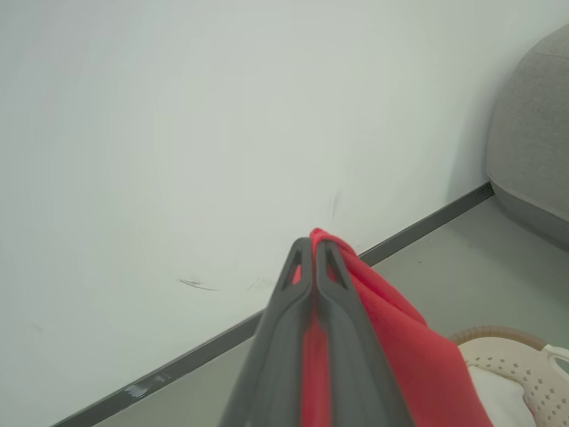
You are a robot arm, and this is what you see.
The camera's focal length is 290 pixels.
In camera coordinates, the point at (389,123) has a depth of 42.4 cm.
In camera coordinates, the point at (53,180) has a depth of 32.9 cm.
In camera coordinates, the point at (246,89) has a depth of 33.9 cm.
